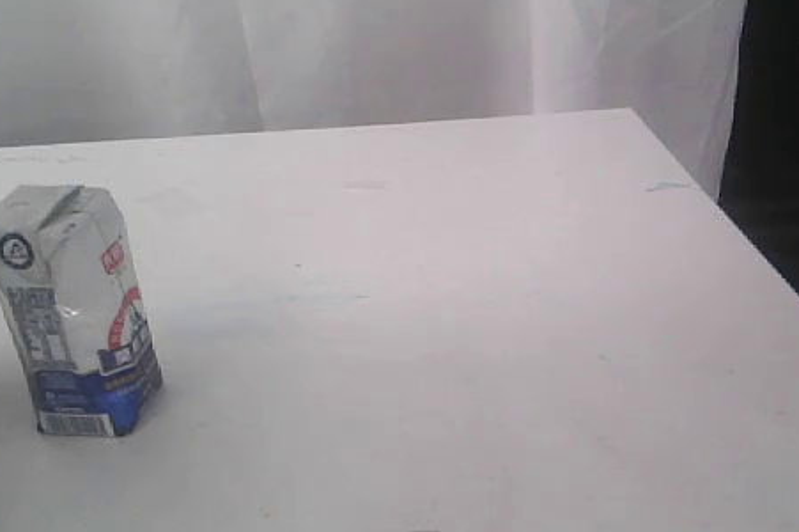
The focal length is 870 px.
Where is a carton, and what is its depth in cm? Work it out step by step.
Location: (64, 312)
Opposite edges: (30, 184), (120, 434)
Size in pixels = sqrt((120 - 30)^2 + (434 - 184)^2) = 266 px
Physical size: about 11.4 cm
Distance from the camera = focal length * physical size / size in pixels = 870 * 11.4 / 266 = 37.3 cm
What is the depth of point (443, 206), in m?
0.583
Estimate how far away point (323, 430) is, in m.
0.397
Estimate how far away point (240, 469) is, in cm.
37.8
